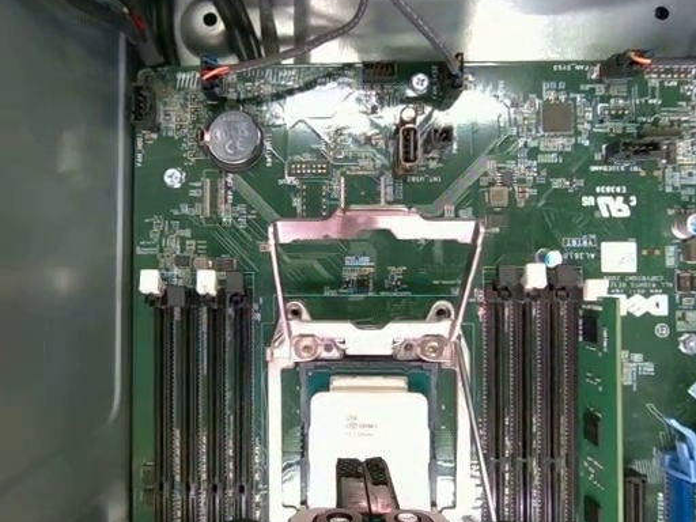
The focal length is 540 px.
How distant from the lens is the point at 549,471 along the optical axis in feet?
0.660

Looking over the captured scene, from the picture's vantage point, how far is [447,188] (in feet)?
0.678

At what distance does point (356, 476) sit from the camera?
0.138m

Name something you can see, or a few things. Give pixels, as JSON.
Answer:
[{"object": "cpu cover", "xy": [377, 216]}]

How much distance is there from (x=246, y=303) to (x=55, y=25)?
0.110 metres

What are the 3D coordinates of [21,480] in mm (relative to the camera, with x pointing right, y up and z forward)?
(-87, -58, 138)

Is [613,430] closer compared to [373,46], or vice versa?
[613,430]

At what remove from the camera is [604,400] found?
181 millimetres

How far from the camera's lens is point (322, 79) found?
8.17 inches

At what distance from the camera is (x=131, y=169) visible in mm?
206

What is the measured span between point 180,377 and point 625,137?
0.630 feet

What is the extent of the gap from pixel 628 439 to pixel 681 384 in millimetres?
29

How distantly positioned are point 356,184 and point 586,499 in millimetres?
140

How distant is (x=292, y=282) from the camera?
205 mm

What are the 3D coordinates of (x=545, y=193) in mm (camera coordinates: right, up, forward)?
(75, 25, 207)

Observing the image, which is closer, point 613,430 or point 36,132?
point 36,132

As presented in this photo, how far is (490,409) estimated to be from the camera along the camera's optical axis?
0.662 feet
